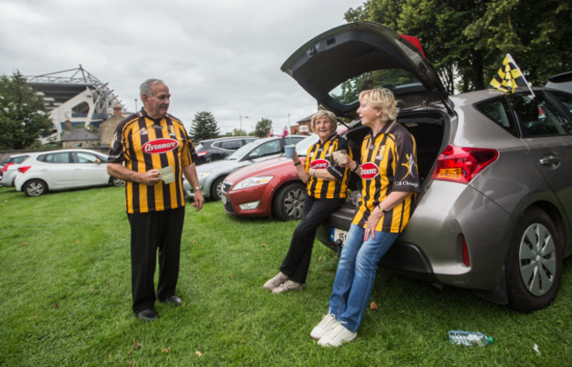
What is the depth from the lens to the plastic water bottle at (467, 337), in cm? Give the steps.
Opposite edges: (448, 337), (493, 340)
Actual span parallel to the image plane ≈ 28.4 cm
Span in the image = sqrt((493 - 448)^2 + (340 - 337)^2) = 45 px
Focal length ≈ 320 px
Depth = focal length * actual span / span in the image = 320 * 28.4 / 45 = 202.0 cm
